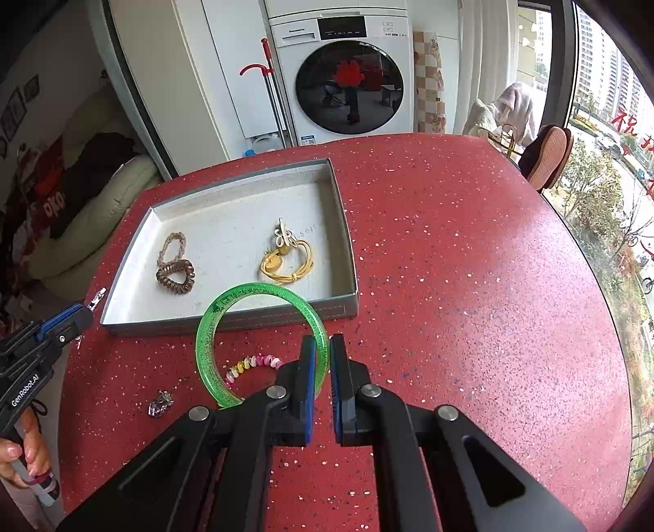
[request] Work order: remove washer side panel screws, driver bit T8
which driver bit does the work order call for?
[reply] T8 bit
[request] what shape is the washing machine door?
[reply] The washing machine door is round.
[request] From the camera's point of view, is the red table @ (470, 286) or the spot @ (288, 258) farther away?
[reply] spot @ (288, 258)
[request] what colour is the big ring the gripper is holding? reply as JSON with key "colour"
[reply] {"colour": "green"}
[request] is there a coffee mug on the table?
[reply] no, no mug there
